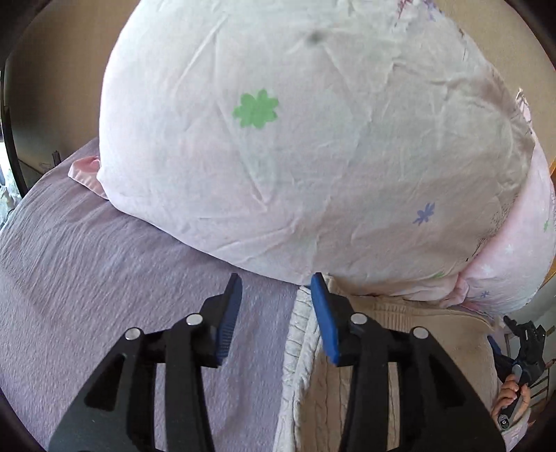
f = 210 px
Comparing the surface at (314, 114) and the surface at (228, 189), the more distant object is the surface at (228, 189).
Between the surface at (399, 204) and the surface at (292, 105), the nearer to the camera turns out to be the surface at (292, 105).
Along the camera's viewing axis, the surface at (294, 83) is 96 mm out.
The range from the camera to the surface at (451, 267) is 193 mm.
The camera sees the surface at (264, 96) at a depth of 100 mm.
